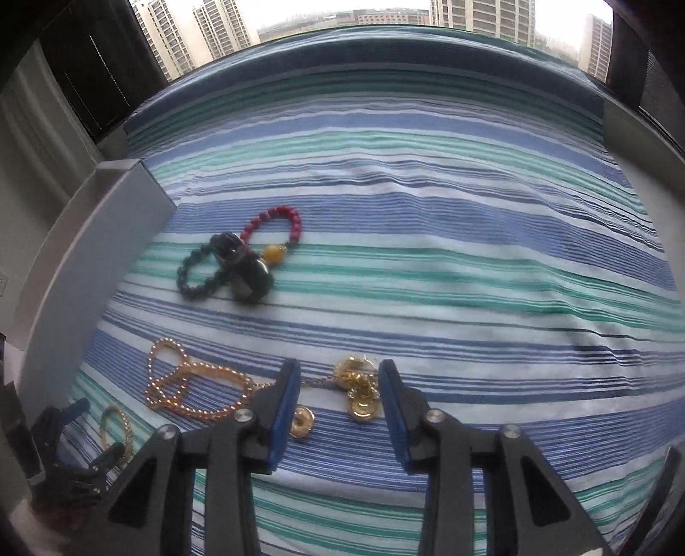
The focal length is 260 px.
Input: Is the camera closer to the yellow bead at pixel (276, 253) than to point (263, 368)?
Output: no
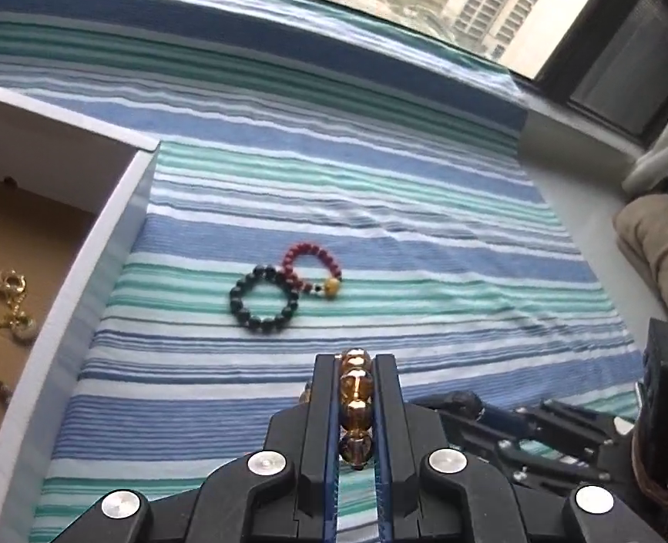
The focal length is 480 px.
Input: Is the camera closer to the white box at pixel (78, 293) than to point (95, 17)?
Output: yes
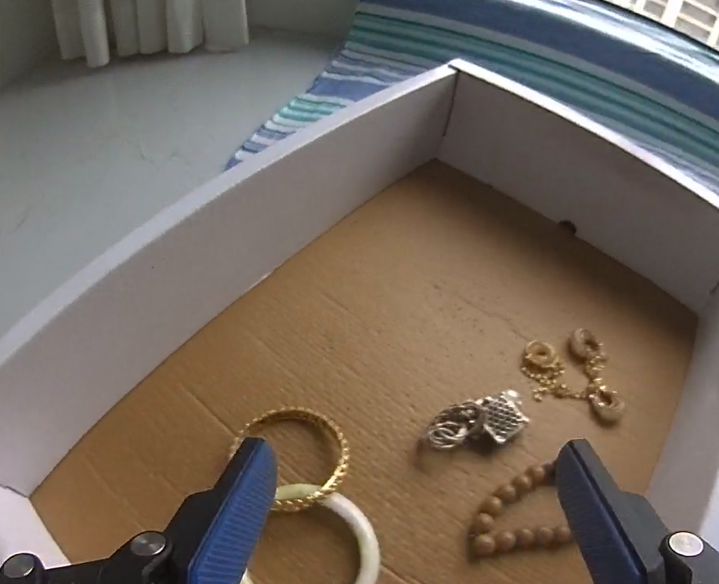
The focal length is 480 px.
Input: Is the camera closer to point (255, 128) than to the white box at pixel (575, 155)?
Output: no
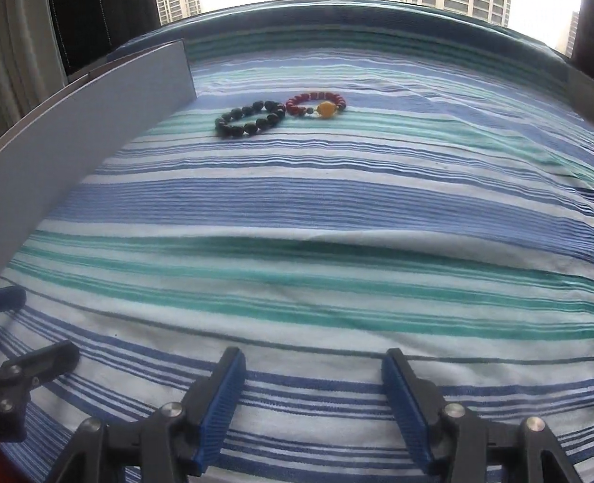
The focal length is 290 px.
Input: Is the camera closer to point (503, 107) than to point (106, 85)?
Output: no
